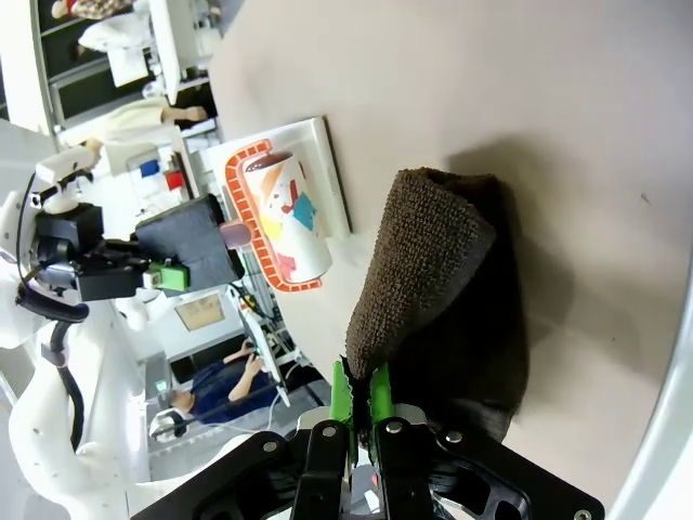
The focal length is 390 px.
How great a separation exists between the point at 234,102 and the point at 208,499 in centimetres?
60.1

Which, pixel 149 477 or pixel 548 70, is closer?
pixel 548 70

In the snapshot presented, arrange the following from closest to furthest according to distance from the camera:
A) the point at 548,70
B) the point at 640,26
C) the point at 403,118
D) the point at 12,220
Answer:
1. the point at 640,26
2. the point at 548,70
3. the point at 403,118
4. the point at 12,220

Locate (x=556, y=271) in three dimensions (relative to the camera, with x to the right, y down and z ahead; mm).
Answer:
(95, 1, 161)

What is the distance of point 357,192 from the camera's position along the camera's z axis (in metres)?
0.312

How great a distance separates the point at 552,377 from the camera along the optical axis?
0.602 ft

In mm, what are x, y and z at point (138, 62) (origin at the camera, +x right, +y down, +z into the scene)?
(-2313, -2301, 3556)

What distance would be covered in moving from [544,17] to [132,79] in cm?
483.7

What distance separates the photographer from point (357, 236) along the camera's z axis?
1.127ft

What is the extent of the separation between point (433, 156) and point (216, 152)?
0.223 m

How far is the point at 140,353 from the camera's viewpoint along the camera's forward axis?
194.78 inches

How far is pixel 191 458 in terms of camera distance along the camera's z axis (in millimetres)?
3887

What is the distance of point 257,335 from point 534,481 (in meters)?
2.361

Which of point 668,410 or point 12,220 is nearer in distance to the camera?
point 668,410

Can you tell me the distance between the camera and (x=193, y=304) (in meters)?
2.874

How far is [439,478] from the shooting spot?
92 mm

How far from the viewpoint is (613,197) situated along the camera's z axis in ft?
0.400

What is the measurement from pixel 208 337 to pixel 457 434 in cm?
545.4

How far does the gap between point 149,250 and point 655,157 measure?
39.2 cm

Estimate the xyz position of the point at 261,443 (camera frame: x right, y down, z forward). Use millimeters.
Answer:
(-23, 47, 98)

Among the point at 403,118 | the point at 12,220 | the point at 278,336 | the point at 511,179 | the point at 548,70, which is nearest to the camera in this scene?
the point at 548,70

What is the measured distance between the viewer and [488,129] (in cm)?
16.7

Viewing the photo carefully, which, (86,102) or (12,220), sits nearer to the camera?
(12,220)
